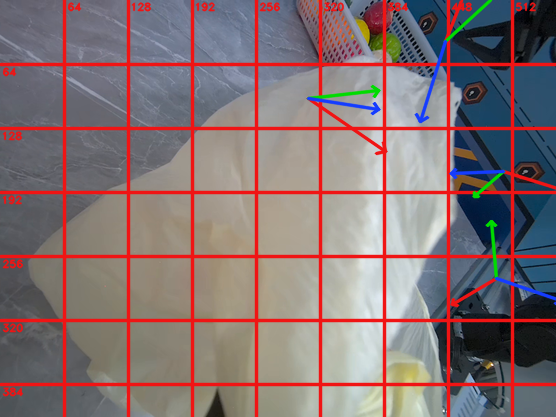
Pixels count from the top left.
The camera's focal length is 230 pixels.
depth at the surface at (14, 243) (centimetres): 17.9
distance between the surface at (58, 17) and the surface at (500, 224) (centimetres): 92.1
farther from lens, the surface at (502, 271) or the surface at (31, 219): surface at (502, 271)
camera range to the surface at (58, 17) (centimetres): 25.9
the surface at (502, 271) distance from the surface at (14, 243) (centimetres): 85.7
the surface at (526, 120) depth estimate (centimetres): 55.6
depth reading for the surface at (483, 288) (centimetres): 53.9
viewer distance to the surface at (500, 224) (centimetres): 63.0
